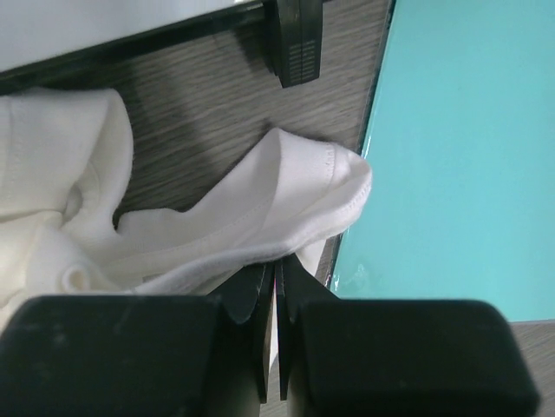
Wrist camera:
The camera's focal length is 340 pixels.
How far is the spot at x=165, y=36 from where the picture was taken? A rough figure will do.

9 cm

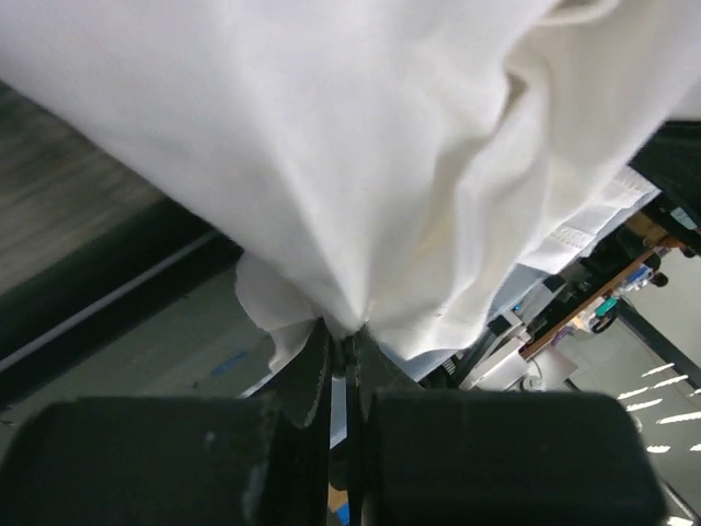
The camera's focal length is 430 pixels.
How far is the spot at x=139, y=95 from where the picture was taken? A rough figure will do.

7 cm

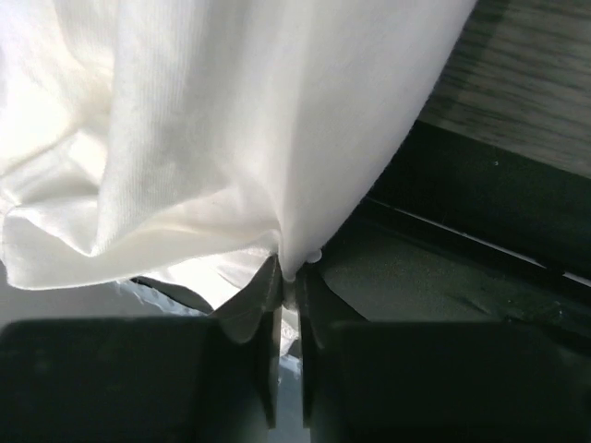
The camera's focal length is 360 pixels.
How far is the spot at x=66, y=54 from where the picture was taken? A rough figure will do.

12 cm

